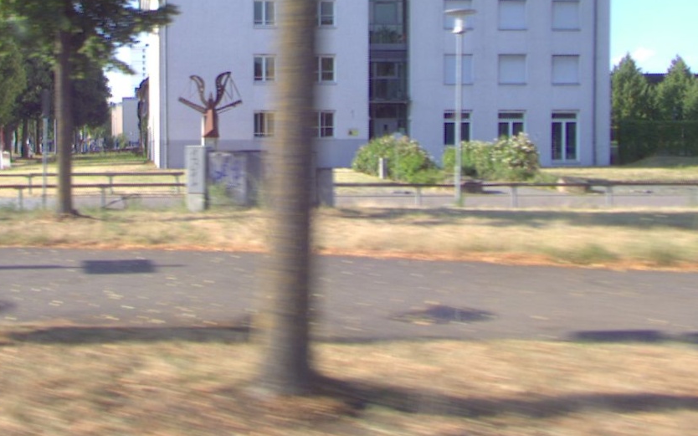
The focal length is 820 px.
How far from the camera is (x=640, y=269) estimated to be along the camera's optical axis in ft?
32.7

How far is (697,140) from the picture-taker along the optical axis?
4690 centimetres

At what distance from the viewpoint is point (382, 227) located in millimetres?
13559

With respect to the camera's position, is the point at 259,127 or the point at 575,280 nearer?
the point at 575,280

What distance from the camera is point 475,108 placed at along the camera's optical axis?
4356cm

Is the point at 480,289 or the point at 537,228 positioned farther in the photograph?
the point at 537,228

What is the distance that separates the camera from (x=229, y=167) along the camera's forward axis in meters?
17.2

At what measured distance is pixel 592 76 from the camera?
148 feet

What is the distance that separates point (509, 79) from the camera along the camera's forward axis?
44006mm

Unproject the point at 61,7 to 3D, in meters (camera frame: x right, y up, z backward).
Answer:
(-5.41, 3.83, -14.70)

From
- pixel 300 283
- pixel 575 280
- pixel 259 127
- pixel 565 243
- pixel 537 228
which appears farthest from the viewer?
pixel 259 127

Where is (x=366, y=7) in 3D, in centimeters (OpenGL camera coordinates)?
(84, 1020, -4169)

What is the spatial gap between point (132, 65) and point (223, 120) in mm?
26057

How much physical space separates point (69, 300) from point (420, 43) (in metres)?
36.6

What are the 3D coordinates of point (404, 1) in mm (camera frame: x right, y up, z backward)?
(2791, 10783, -43014)

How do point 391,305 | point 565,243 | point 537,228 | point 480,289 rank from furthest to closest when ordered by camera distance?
point 537,228 → point 565,243 → point 480,289 → point 391,305

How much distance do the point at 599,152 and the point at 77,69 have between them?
112 feet

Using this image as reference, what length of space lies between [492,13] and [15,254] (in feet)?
120

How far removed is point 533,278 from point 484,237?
1869 mm

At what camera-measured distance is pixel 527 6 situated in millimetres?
43917

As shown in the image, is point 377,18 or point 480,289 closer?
point 480,289

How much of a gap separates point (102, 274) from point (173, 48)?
32.0m

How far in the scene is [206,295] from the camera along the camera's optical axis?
7.96m
